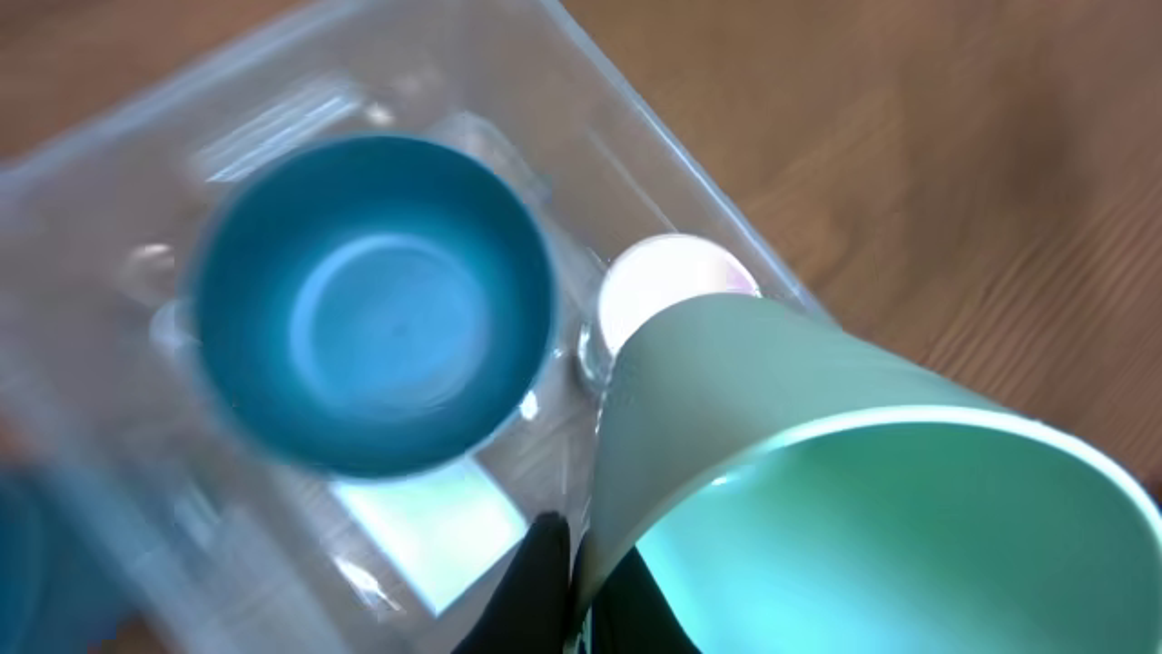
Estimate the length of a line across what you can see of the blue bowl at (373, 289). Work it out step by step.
Physical size ≈ 16.5 cm
Edge pixels: (201, 341), (551, 270)
Size in the image = √((551 - 201)² + (341 - 270)²) = 357 px
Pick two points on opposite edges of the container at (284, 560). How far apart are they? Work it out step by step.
Physical size ≈ 28.4 cm
Edge pixels: (87, 530), (618, 74)
Size in the image = √((618 - 87)² + (530 - 74)²) = 700 px
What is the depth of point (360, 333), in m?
0.332
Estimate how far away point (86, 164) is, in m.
0.240
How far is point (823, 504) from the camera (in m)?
0.131
